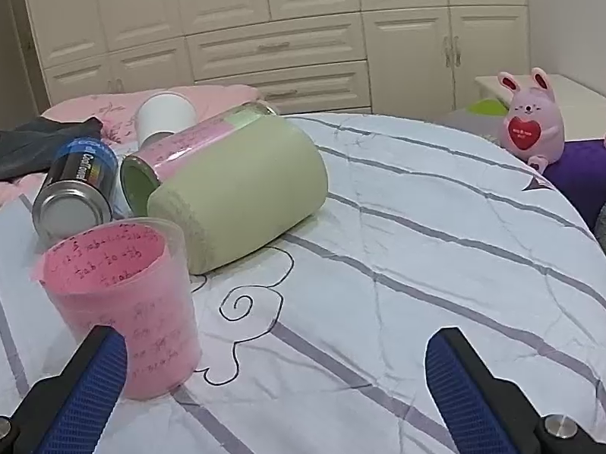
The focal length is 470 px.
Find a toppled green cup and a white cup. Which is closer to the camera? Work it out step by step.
Toppled green cup: at (241, 197), depth ~ 28.1 cm
White cup: at (165, 119), depth ~ 45.1 cm
Compare the depths: 28.1 < 45.1
Closer to the camera: toppled green cup
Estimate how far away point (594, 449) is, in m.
0.06
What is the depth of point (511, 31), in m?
1.85
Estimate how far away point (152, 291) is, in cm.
18.6
